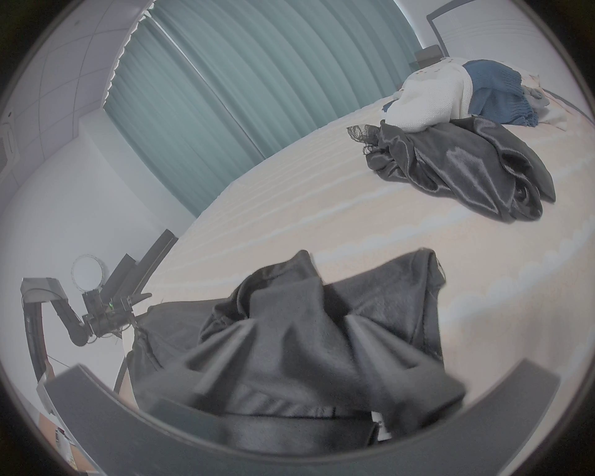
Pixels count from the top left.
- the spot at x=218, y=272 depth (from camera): 11.0 in.
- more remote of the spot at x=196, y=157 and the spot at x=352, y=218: The spot at x=196, y=157.
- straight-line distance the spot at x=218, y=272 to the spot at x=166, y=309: 7.4 in.
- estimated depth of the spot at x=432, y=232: 4.4 in.
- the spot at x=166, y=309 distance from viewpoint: 11.5 in.
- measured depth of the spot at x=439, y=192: 4.9 in.
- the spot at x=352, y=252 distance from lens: 5.9 in.
